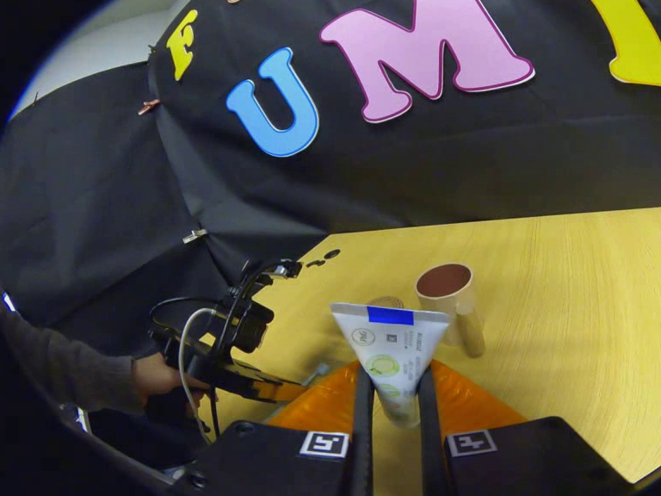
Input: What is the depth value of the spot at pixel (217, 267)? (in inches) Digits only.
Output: 43.2
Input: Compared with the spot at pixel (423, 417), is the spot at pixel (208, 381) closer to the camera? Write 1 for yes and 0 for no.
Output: 0
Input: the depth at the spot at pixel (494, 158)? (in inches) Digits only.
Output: 18.0
